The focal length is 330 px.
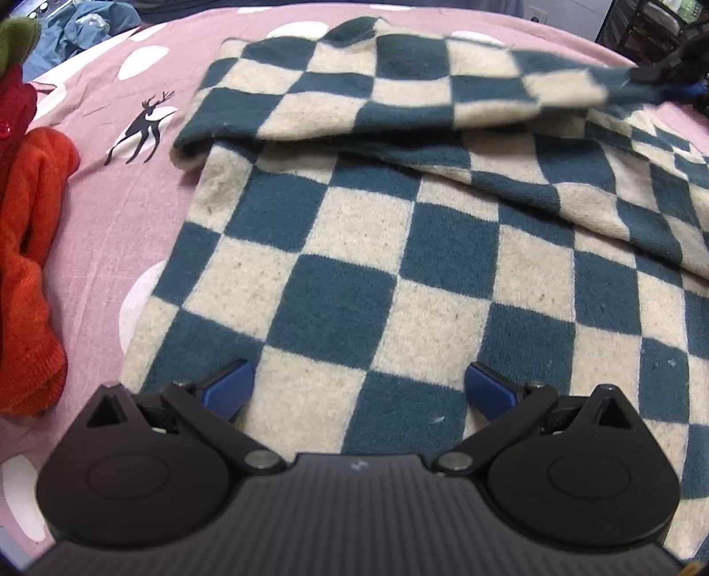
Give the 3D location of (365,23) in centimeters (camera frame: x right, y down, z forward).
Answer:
(0.7, -20.8, 20.1)

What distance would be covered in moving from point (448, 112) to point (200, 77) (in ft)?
0.78

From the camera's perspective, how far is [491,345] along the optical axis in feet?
0.48

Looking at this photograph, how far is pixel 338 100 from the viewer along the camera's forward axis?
0.18 m

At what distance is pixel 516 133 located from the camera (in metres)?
0.18

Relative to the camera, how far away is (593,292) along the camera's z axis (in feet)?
0.50

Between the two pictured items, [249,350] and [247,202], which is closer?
[249,350]

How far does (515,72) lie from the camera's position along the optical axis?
18.2cm

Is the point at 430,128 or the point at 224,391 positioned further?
the point at 430,128

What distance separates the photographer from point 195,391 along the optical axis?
0.311 ft

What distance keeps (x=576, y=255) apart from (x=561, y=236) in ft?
0.05

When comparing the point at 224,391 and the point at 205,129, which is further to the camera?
the point at 205,129

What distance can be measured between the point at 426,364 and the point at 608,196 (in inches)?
6.25

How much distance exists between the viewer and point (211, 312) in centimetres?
15.5

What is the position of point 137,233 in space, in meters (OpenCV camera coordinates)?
(-0.143, -0.034, 0.179)

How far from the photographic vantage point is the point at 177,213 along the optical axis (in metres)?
0.18

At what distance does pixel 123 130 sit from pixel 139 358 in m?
0.22

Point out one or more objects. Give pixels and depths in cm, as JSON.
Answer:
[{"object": "pink spotted bedcover", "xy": [111, 212], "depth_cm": 18.6}, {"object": "checkered sweater", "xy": [399, 247], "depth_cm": 16.8}]
